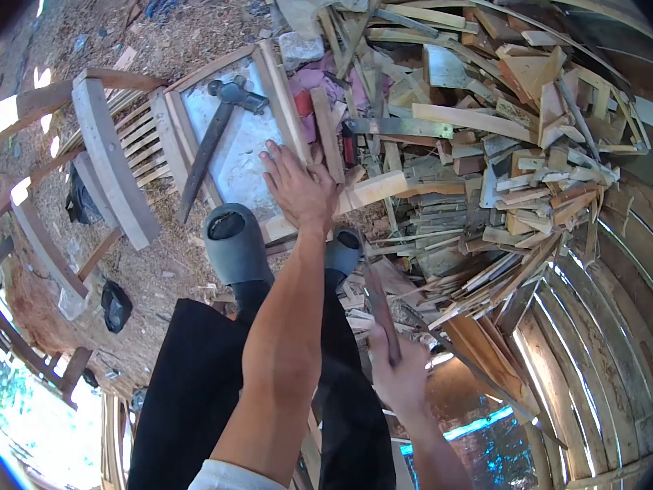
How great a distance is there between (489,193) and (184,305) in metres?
0.582

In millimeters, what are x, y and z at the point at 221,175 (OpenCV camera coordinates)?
(-192, -127, 423)

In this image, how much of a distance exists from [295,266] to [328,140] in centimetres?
42.0

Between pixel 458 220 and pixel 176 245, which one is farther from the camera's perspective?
pixel 176 245

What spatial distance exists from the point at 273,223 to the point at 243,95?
0.224 m

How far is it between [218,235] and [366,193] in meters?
0.256

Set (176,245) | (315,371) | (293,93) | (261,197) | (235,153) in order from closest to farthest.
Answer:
1. (315,371)
2. (235,153)
3. (261,197)
4. (293,93)
5. (176,245)

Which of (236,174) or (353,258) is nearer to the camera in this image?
(236,174)

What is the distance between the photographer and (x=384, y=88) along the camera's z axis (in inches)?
20.59

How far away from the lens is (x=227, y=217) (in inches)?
15.18

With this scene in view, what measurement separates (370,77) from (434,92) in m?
0.163

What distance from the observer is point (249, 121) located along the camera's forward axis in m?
0.375

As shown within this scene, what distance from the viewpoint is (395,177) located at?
0.399 m

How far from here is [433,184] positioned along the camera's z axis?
58.1 cm

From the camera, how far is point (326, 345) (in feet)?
2.092

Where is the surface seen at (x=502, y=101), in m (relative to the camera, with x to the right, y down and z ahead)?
(0.333, -0.274, 0.334)

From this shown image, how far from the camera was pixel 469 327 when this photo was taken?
0.928m

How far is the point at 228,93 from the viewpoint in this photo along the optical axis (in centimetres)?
32.2

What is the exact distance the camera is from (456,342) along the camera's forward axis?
949 mm

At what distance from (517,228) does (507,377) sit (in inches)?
28.41

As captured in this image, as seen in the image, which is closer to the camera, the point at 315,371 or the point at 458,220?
the point at 315,371

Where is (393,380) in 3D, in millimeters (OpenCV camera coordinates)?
(74, 149, 243)

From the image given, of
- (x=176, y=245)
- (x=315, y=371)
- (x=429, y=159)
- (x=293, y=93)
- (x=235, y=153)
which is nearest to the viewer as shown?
(x=315, y=371)
